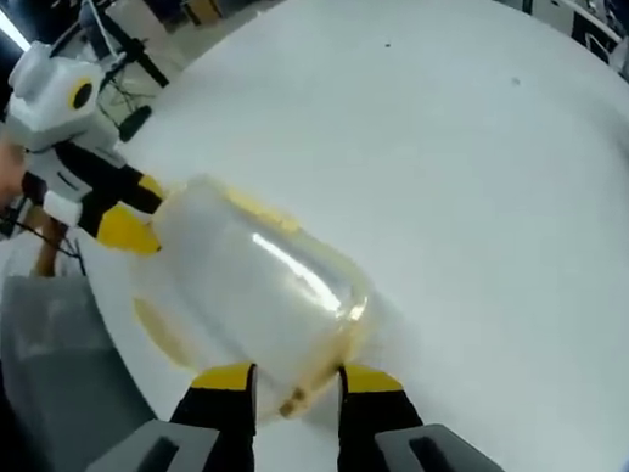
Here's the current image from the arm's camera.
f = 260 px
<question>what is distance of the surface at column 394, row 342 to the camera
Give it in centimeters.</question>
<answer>18.0 cm</answer>
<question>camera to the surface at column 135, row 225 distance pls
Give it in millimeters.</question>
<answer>148 mm</answer>
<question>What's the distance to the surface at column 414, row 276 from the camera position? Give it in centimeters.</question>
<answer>19.6 cm</answer>
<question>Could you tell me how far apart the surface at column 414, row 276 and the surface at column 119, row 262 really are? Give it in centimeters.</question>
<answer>37.2 cm</answer>
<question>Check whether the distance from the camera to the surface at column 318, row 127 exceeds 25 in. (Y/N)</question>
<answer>N</answer>
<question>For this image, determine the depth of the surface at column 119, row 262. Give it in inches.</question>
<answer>11.5 in</answer>
